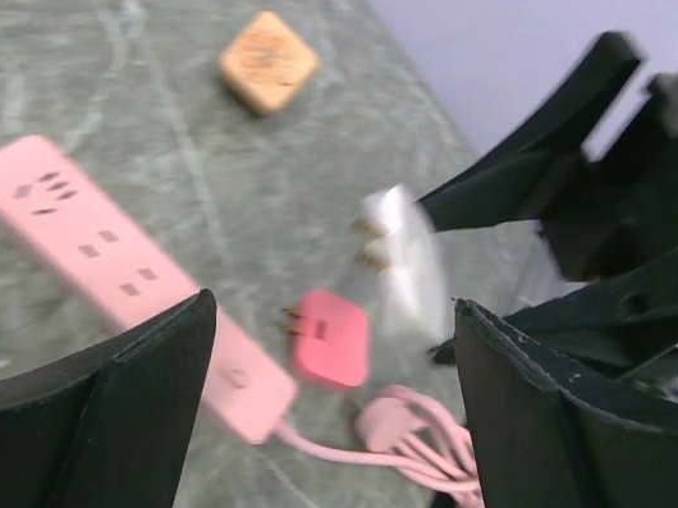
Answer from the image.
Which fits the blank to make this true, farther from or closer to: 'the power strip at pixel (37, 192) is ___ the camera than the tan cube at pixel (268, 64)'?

closer to

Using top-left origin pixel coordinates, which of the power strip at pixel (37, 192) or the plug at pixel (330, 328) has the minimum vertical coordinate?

the power strip

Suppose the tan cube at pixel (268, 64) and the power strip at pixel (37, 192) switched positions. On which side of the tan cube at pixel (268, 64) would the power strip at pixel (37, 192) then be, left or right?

right

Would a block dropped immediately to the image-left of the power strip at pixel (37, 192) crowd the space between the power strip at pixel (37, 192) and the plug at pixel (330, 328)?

no

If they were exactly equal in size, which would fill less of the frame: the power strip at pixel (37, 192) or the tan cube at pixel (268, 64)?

the tan cube

